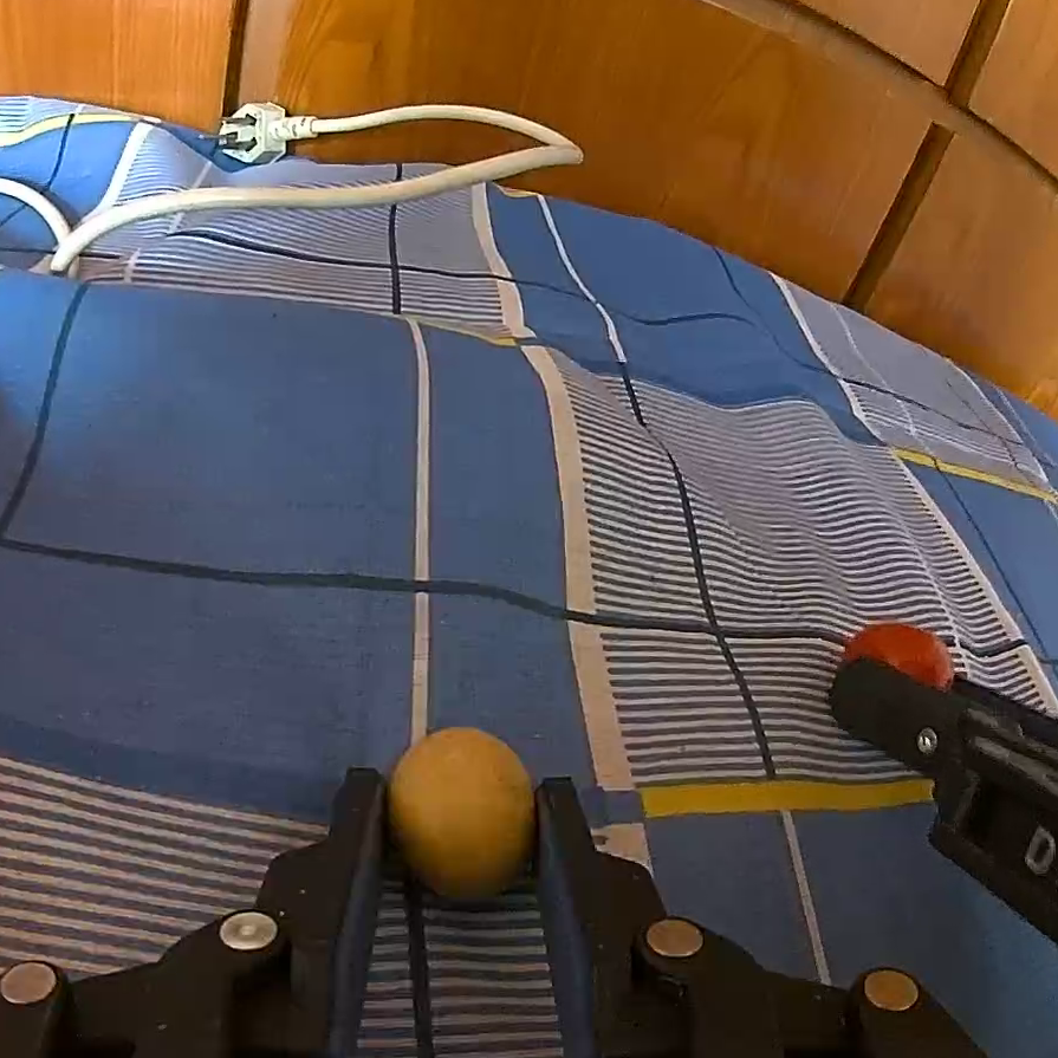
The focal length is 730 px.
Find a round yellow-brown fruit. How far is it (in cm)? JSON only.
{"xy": [460, 826], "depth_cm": 10.8}
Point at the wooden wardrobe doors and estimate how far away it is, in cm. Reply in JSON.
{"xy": [578, 19], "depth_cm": 26.5}
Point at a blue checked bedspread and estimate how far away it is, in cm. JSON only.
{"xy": [222, 442], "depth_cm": 16.4}
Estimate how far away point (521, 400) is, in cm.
19.7
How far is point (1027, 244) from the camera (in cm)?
34.6
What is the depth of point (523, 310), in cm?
24.5
